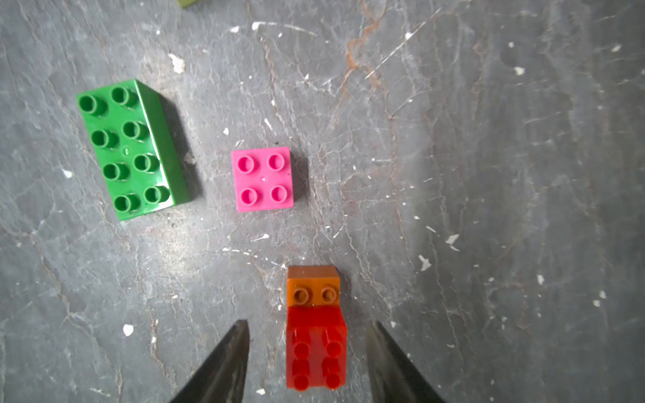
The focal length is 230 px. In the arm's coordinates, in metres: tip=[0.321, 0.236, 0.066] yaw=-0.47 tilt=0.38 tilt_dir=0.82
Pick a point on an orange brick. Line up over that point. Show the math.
Orange brick: at (312, 281)
Where the gripper would land: (305, 289)
Offset right in the picture ~ 0.005 m
Offset up in the picture ~ 0.004 m
Picture right, in the arm's axes = (cos(yaw), sin(yaw)) = (cos(-0.47), sin(-0.47)) = (0.892, -0.453)
Picture up, in the arm's axes = (-sin(yaw), cos(yaw)) = (0.453, 0.892)
Move = offset right * picture right + offset up * picture up = 0.005 * (0.892, -0.453) + 0.004 * (0.453, 0.892) = (0.006, 0.001) m
Target = tip + move = (0.321, 0.236) + (0.006, 0.001) = (0.327, 0.237) m
Distance to move = sqrt(0.006**2 + 0.001**2) = 0.006 m
Lined up before moving (within 0.02 m)? 0.006 < 0.02, so yes
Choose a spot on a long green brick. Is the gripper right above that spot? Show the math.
Long green brick: at (122, 112)
Where the gripper would land: (305, 289)
Offset right in the picture ~ -0.095 m
Offset up in the picture ~ 0.091 m
Picture right, in the arm's axes = (cos(yaw), sin(yaw)) = (cos(-0.47), sin(-0.47)) = (0.892, -0.453)
Picture up, in the arm's axes = (-sin(yaw), cos(yaw)) = (0.453, 0.892)
Move = offset right * picture right + offset up * picture up = -0.095 * (0.892, -0.453) + 0.091 * (0.453, 0.892) = (-0.044, 0.124) m
Target = tip + move = (0.321, 0.236) + (-0.044, 0.124) = (0.277, 0.360) m
Distance to move = sqrt((-0.044)**2 + 0.124**2) = 0.132 m
Lined up (within 0.02 m)? 0.132 >= 0.02, so no
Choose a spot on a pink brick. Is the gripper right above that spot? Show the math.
Pink brick: at (263, 165)
Where the gripper would land: (305, 289)
Offset right in the picture ~ -0.024 m
Offset up in the picture ~ 0.066 m
Picture right, in the arm's axes = (cos(yaw), sin(yaw)) = (cos(-0.47), sin(-0.47)) = (0.892, -0.453)
Picture up, in the arm's axes = (-sin(yaw), cos(yaw)) = (0.453, 0.892)
Move = offset right * picture right + offset up * picture up = -0.024 * (0.892, -0.453) + 0.066 * (0.453, 0.892) = (0.008, 0.070) m
Target = tip + move = (0.321, 0.236) + (0.008, 0.070) = (0.329, 0.306) m
Distance to move = sqrt(0.008**2 + 0.070**2) = 0.070 m
Lined up (within 0.02 m)? 0.070 >= 0.02, so no
